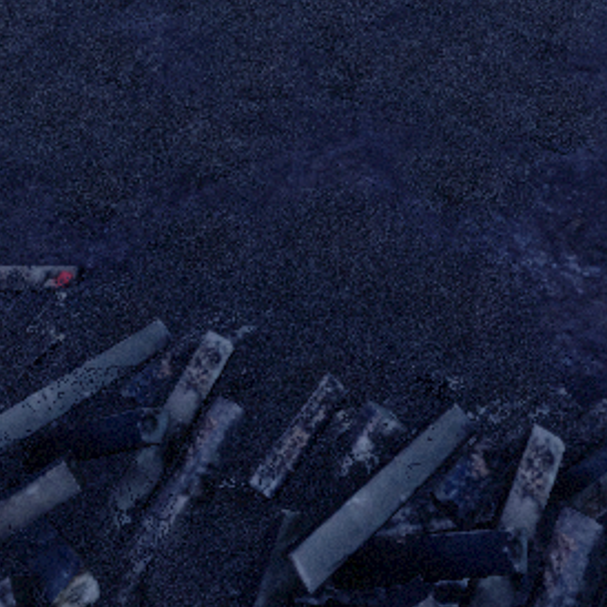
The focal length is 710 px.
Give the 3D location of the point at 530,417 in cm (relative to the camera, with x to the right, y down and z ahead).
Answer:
(143, 68, 452)

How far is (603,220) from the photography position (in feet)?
18.9

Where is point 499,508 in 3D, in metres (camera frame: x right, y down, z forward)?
(1.06, 1.06, 3.96)

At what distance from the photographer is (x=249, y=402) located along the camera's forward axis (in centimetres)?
449

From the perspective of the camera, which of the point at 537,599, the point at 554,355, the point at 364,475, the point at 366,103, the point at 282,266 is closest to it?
the point at 537,599

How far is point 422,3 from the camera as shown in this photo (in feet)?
24.5

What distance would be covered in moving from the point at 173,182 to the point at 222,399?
7.73 feet

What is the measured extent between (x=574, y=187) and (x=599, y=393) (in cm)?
201

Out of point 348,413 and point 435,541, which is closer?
point 435,541

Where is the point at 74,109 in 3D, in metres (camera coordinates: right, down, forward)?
(-1.95, -1.68, 5.97)

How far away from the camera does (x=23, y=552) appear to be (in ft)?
12.8

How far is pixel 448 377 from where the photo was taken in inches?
180

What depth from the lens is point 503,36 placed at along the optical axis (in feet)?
22.6

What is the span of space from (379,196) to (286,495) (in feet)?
8.83

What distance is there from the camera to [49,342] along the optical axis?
15.4 feet

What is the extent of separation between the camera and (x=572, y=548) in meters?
3.73

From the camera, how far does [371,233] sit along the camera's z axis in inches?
202

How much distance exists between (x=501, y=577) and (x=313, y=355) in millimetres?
1575

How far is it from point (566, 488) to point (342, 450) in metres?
1.28

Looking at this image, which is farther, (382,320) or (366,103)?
(366,103)

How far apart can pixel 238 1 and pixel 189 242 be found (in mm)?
3504

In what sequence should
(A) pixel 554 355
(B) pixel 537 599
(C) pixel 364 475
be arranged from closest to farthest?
(B) pixel 537 599, (C) pixel 364 475, (A) pixel 554 355

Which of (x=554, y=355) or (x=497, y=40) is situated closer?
(x=554, y=355)
